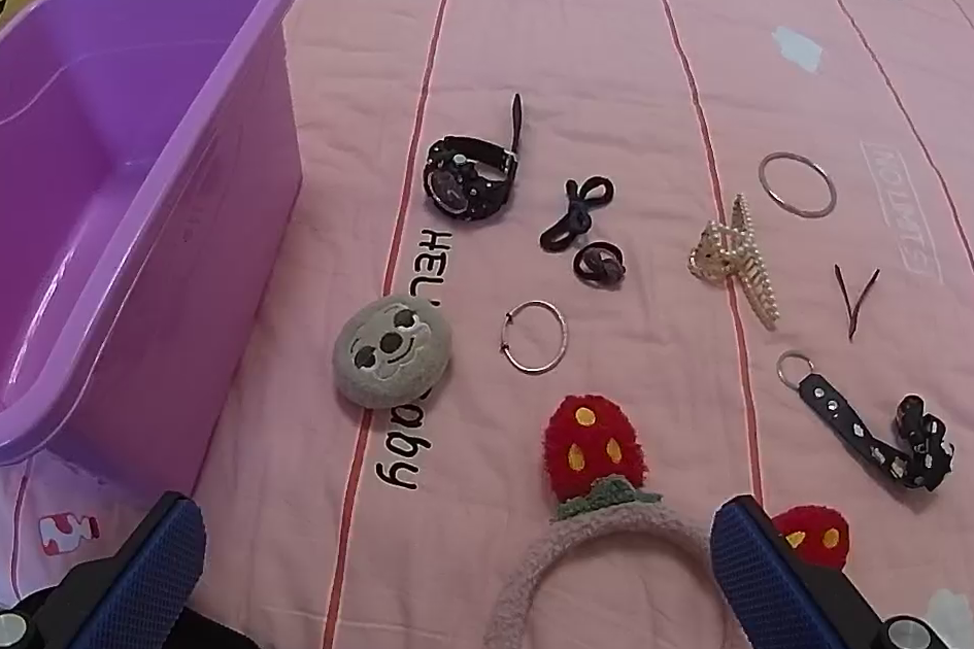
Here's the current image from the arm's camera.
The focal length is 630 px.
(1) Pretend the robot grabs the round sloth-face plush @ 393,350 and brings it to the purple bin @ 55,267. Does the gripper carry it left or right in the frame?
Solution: Left.
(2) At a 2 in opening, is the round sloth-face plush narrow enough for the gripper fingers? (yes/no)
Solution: No.
